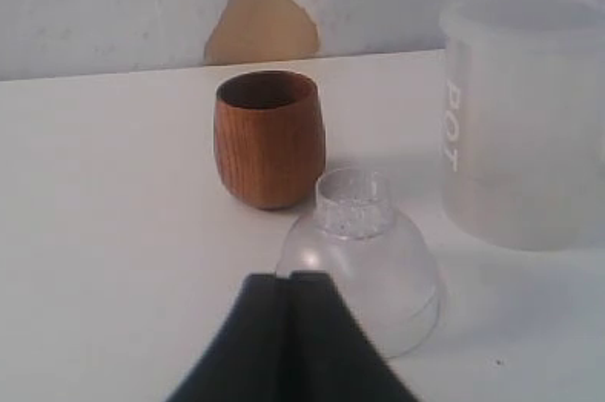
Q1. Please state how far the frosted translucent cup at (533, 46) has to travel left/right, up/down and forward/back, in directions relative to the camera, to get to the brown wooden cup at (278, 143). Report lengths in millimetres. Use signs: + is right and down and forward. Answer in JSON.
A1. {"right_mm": -130, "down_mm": 53, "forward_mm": 83}

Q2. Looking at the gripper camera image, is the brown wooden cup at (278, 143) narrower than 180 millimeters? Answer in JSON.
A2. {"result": true}

